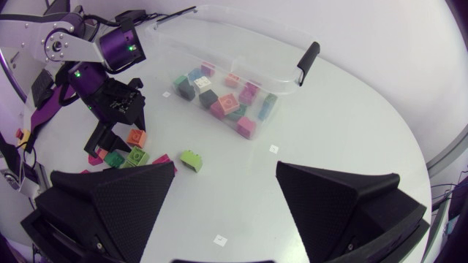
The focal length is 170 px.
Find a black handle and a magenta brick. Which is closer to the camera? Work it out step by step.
Black handle: pixel (304, 65), depth ≈ 17.8 cm
Magenta brick: pixel (246, 125), depth ≈ 29.2 cm
Comparison: 17.8 < 29.2
Closer to the camera: black handle
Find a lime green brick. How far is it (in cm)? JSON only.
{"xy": [191, 159], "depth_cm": 26.4}
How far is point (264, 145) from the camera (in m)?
0.319
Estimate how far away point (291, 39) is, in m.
0.275
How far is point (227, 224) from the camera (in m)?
0.232
